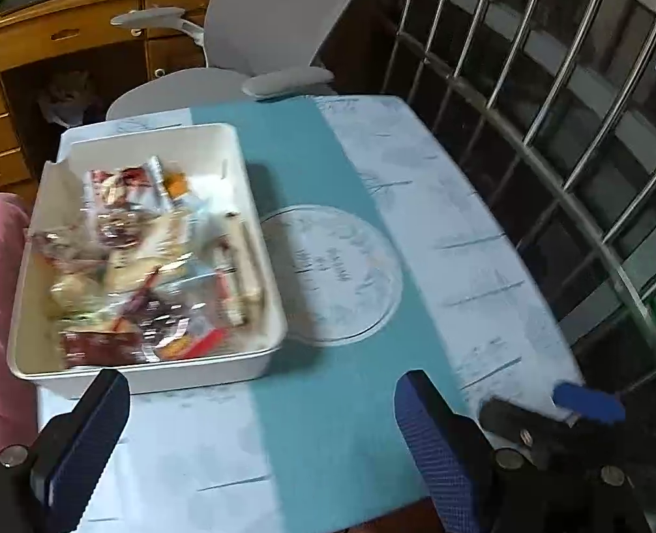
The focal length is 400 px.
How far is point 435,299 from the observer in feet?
1.626

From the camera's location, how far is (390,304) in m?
0.476

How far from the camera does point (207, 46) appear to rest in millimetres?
1025

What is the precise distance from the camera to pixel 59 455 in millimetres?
66

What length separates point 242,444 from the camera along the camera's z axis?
347 mm

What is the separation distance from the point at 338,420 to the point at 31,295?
1.079ft

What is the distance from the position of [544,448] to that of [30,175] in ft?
5.242

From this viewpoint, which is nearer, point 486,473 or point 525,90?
point 486,473

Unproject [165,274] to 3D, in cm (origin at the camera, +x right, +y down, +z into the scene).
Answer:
(-14.9, 0.7, 35.0)

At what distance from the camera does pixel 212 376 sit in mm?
344

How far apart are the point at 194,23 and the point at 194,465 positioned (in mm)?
1183

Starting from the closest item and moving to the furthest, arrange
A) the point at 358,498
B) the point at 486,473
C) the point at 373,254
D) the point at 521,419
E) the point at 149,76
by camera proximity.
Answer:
1. the point at 486,473
2. the point at 521,419
3. the point at 358,498
4. the point at 373,254
5. the point at 149,76

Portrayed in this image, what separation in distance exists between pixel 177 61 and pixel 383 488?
1.273 metres

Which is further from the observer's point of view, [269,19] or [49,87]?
[49,87]

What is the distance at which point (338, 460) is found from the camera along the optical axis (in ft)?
1.172

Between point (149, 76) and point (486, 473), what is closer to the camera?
point (486, 473)

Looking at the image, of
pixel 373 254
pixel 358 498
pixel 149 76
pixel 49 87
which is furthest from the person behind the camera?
pixel 49 87

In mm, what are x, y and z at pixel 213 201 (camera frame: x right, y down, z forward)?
(-149, -86, 510)

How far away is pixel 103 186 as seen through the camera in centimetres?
41.8

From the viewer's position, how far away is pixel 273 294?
0.351 m

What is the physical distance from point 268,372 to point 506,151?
0.622 m

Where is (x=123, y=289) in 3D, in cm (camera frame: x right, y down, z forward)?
(-19.6, 2.3, 35.3)

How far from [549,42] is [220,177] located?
0.618 m
